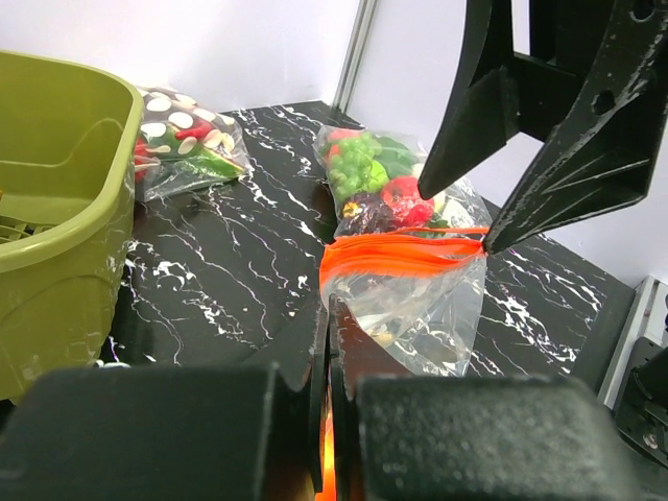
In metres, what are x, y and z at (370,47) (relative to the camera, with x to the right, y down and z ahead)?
(0.076, -0.458, 0.896)

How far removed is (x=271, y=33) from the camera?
2.452ft

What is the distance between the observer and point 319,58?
0.876 m

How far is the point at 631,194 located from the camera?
0.644ft

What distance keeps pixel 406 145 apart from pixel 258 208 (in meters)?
0.267

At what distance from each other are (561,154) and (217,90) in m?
0.690

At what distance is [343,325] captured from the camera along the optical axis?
0.374 feet

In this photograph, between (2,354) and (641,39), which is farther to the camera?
(2,354)

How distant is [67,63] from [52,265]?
248mm

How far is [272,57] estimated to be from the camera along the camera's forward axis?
2.567 feet

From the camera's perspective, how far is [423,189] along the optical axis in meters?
0.250

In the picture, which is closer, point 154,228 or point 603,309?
point 154,228

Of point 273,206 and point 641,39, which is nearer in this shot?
point 641,39

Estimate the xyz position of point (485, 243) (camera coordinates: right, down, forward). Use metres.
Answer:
(0.074, -0.005, 0.201)

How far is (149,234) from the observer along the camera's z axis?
1.542 feet

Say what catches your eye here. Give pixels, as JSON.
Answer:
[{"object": "strip", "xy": [402, 249]}]

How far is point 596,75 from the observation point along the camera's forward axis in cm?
15.9

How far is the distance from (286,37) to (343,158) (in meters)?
0.358
